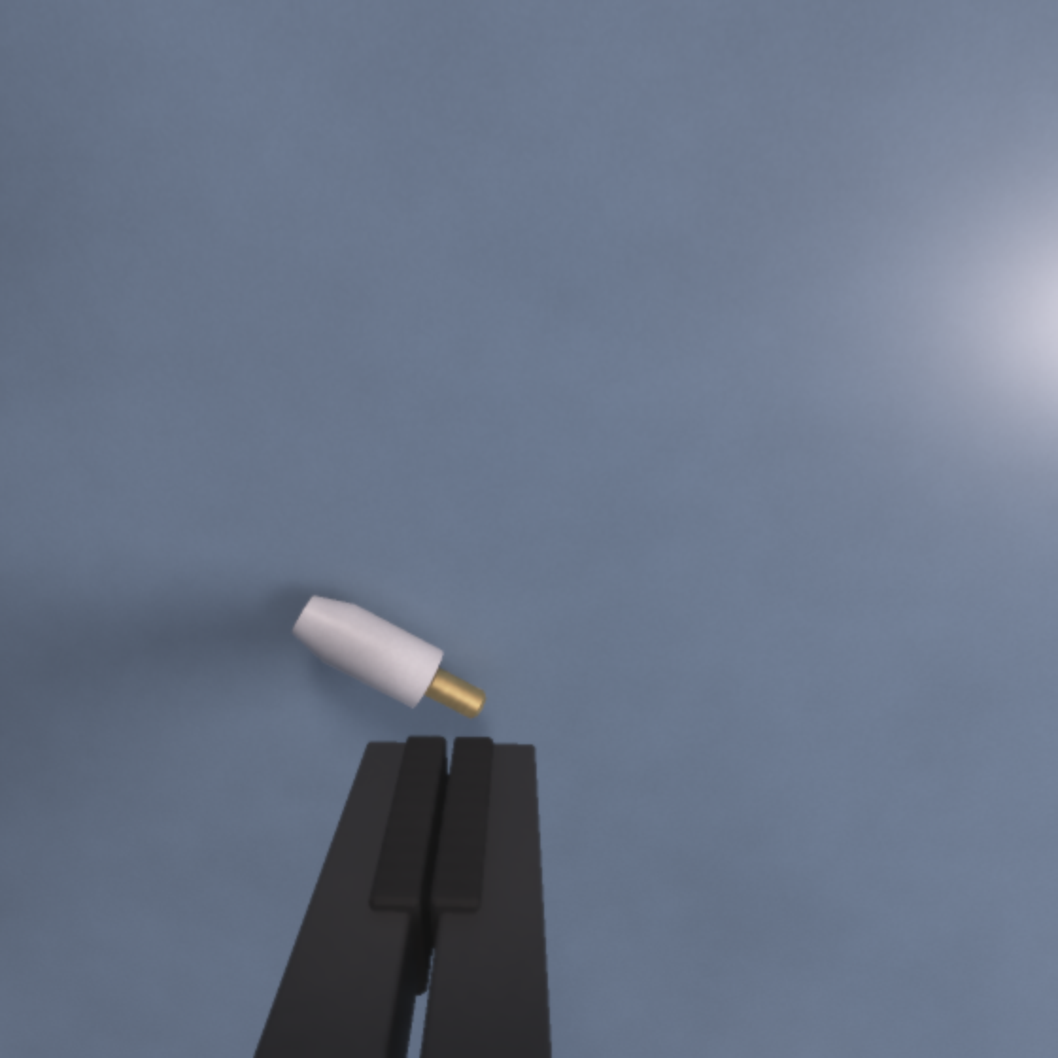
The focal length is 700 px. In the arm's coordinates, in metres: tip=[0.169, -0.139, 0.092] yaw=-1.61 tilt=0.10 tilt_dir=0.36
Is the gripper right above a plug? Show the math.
Plug: at (382, 656)
Where the gripper would land: (485, 628)
Gap right in the picture ≈ -0.016 m
Gap up in the picture ≈ 0.000 m
Picture right, in the arm's axes = (cos(yaw), sin(yaw)) = (cos(-1.61), sin(-1.61)) = (-0.039, -0.999)
Picture up, in the arm's axes = (-sin(yaw), cos(yaw)) = (0.999, -0.039)
Move = gap right × picture right + gap up × picture up = -0.016 × (-0.039, -0.999) + 0.000 × (0.999, -0.039) = (0.001, 0.016) m
Target = tip + move = (0.169, -0.139) + (0.001, 0.016) = (0.170, -0.123) m
Length of the move = √(0.001² + 0.016²) = 0.016 m
Lined up (within 0.02 m)? 0.016 < 0.02, so yes
